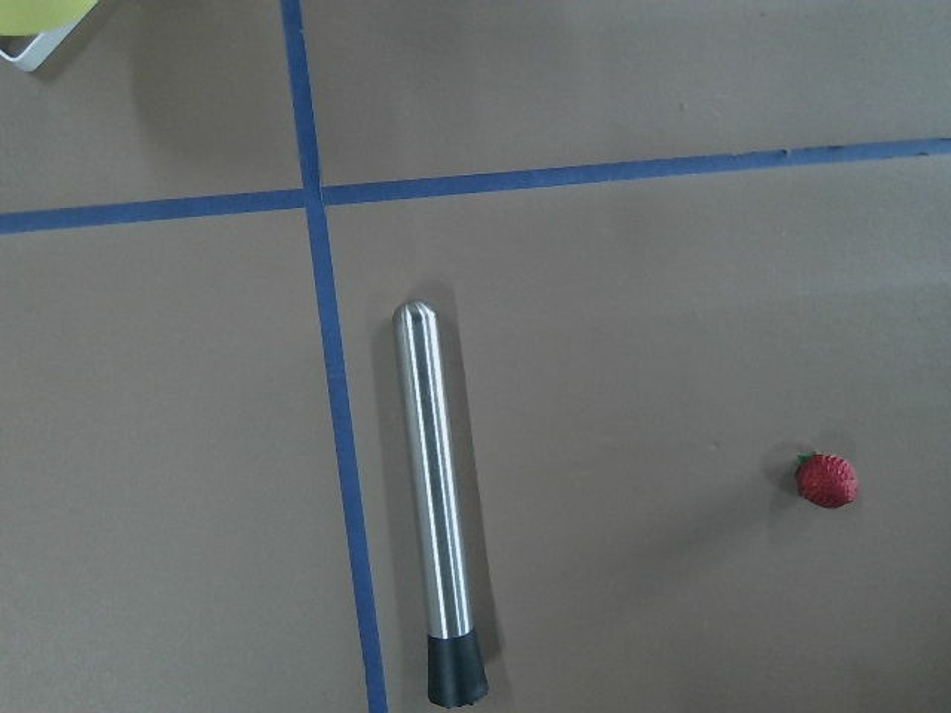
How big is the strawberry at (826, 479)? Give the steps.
Physical span ≈ 2.9 cm
Edges: (826, 455), (826, 507)
Apparent span = 507 - 455 = 52 px
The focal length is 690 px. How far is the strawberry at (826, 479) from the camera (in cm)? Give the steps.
Distance from the camera = focal length * physical span / apparent span = 690 * 2.9 / 52 = 38.5 cm
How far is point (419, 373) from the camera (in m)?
0.36
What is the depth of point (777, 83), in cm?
39.2
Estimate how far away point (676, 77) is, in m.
0.38
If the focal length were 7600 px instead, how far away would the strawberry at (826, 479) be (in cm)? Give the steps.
Distance from the camera = focal length * physical span / apparent span = 7600 * 2.9 / 52 = 423.8 cm
